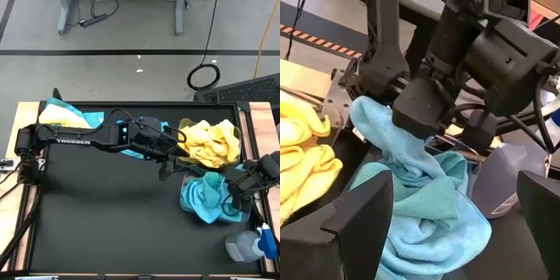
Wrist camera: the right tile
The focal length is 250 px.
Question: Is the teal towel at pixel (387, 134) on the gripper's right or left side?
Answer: left

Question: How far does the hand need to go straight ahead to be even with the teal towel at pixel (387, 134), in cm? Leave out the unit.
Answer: 17.4

